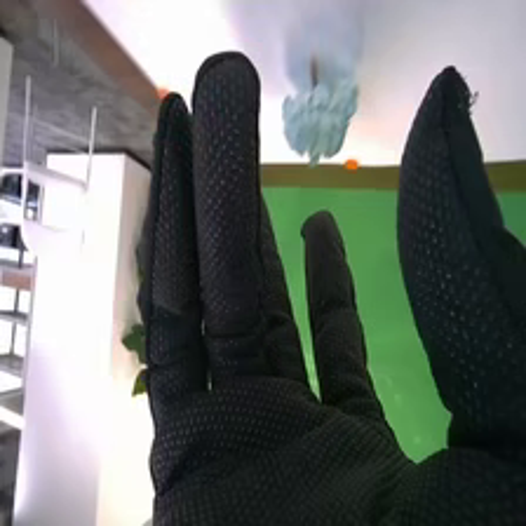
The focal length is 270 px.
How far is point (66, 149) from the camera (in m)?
2.645
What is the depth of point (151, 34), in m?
0.160
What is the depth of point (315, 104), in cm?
14.5
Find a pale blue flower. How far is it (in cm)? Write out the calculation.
Position in the image: (318, 116)
Endpoints: (282, 120), (348, 120)
Span in the image = 348 - 282 = 66 px
Physical span ~ 3.7 cm
Distance = focal length * physical span / span in the image = 270 * 3.7 / 66 = 15.1 cm
